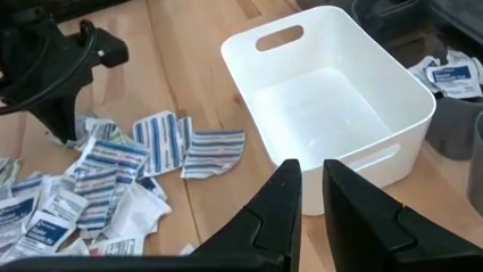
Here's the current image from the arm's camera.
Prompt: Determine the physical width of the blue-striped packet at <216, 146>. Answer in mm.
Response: My estimate is 58 mm.

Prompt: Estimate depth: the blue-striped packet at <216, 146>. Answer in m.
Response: The depth is 0.391 m.

